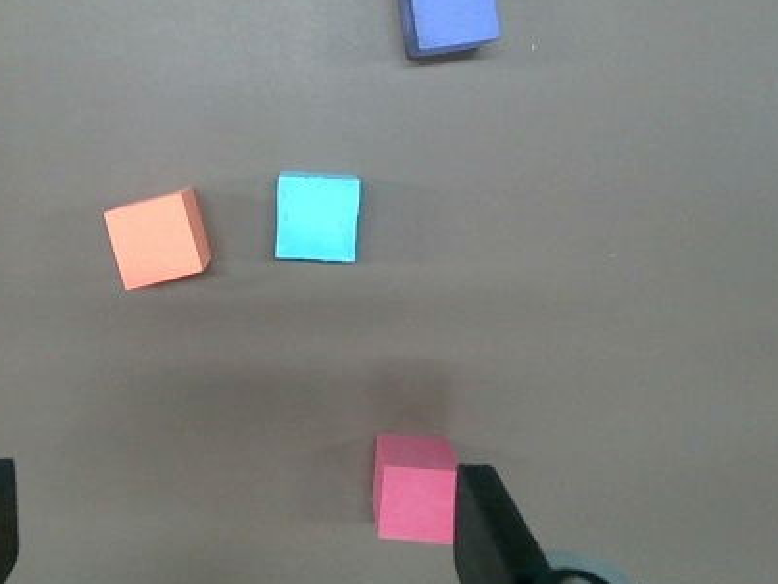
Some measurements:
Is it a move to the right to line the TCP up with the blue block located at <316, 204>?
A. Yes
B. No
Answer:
A
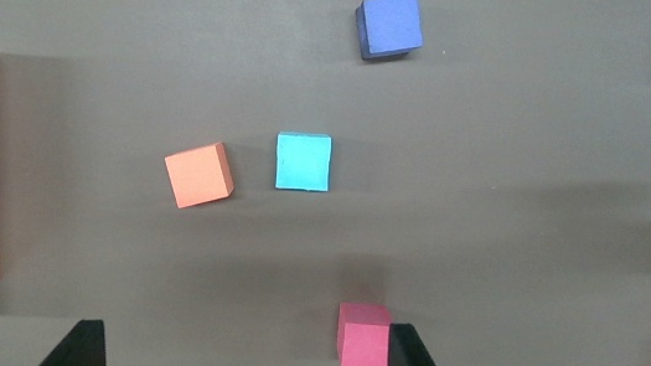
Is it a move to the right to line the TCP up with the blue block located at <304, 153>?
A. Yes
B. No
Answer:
A
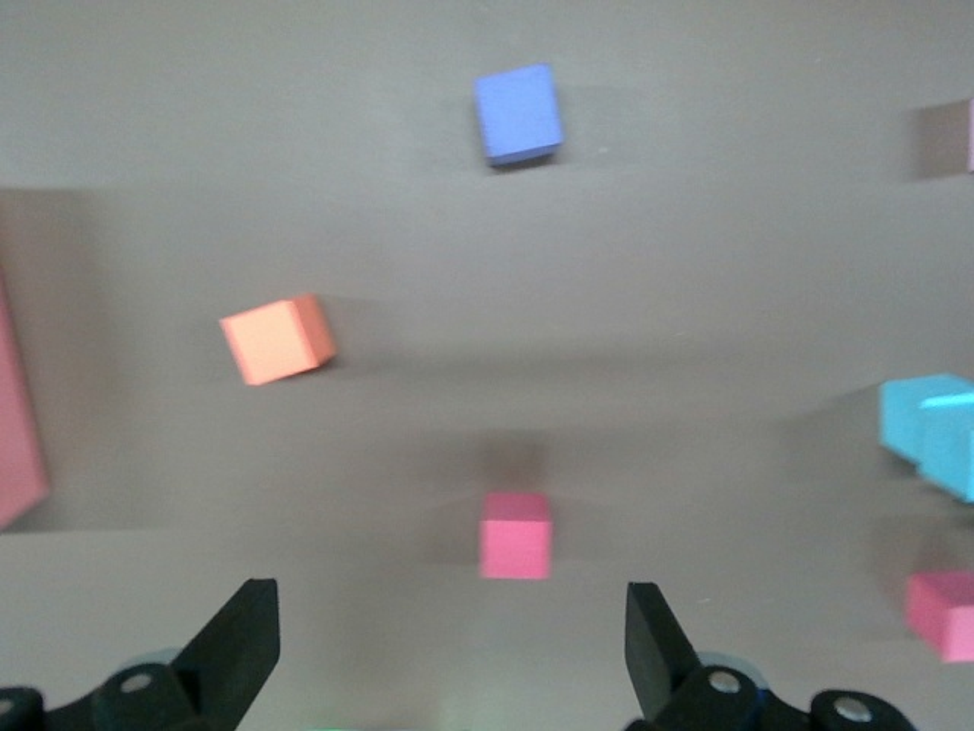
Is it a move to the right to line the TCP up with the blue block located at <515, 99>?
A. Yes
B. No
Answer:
A
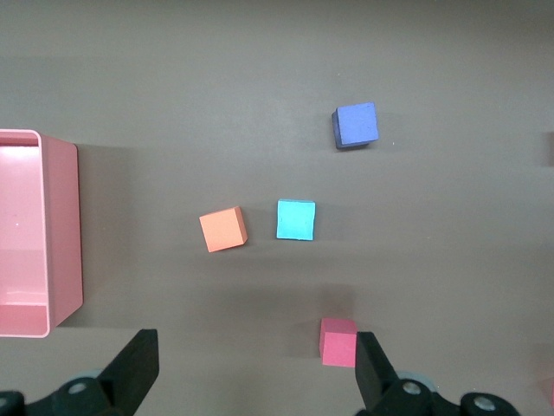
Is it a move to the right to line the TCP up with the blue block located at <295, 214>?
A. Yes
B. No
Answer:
A
